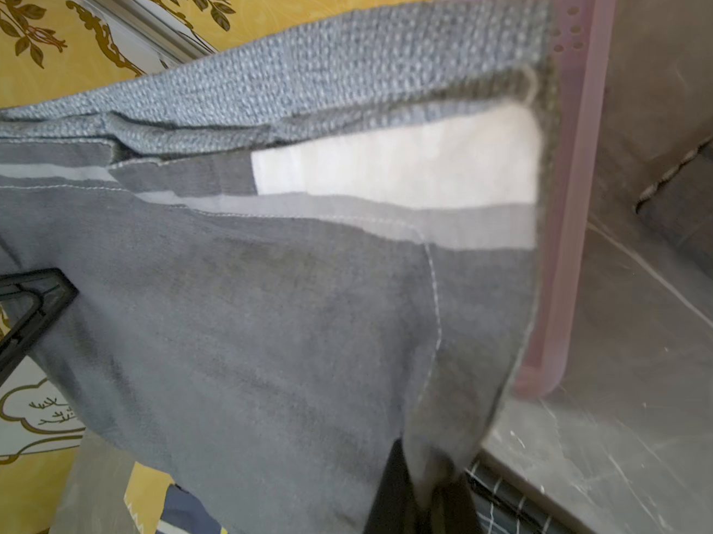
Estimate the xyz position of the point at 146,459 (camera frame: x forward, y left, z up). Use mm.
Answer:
(225, 112, -97)

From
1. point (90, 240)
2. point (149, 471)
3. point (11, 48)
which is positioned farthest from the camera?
point (11, 48)

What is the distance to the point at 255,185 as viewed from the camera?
0.115 metres

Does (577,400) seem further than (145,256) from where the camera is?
Yes

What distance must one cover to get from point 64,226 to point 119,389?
0.084m

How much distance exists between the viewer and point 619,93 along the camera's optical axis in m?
0.254

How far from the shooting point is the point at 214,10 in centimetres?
56.7

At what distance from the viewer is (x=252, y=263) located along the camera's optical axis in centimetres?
13.0

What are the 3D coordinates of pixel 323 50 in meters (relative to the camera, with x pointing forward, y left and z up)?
(0.084, 0.007, 0.047)

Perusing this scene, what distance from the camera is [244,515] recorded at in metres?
0.178

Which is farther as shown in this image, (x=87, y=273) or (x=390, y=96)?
(x=87, y=273)

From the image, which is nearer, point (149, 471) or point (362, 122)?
point (362, 122)

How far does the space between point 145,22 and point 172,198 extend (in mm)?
657

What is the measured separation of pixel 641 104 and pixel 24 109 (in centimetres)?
36.0

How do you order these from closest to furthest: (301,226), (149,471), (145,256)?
(301,226), (145,256), (149,471)

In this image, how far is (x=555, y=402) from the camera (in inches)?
9.30

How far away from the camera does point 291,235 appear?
118 millimetres

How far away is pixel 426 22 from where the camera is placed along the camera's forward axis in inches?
2.62

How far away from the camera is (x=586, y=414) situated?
22.4 cm

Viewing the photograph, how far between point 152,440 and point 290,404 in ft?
0.408

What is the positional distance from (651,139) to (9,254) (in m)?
0.404

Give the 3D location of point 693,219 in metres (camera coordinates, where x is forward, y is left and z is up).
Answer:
(0.194, -0.205, 0.027)

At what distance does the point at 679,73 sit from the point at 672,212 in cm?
11.5
